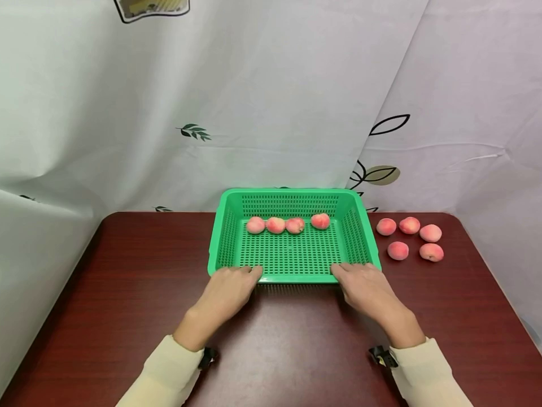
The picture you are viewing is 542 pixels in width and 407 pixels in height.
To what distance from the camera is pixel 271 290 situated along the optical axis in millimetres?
591

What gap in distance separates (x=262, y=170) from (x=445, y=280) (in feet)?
1.69

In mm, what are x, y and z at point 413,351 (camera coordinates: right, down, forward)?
(214, 247, 384)

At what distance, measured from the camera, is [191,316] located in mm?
416

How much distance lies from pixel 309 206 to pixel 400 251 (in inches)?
9.81

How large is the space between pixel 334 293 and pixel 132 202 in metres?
0.57

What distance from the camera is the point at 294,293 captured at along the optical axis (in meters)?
0.59

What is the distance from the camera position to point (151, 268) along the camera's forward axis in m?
0.62

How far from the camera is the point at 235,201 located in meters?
0.67

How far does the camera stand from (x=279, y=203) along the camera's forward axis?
68.3 cm

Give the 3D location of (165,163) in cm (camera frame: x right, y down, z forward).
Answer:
(-23.8, -10.0, 59.3)

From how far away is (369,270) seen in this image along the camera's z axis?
482 millimetres

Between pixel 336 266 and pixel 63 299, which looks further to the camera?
pixel 63 299

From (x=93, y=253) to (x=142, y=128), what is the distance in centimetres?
37.5

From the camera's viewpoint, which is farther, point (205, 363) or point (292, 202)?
point (292, 202)

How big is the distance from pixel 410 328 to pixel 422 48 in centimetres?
48.7

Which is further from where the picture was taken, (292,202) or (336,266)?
(292,202)

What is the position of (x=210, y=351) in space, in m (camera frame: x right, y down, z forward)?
(-0.105, 0.285, 0.453)

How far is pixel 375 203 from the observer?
70.7 cm

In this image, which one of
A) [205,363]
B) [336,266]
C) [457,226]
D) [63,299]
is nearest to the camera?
[205,363]

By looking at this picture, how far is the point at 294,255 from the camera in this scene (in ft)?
2.12

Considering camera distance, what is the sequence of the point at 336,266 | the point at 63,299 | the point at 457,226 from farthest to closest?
1. the point at 457,226
2. the point at 63,299
3. the point at 336,266

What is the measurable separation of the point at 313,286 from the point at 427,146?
42.7 cm
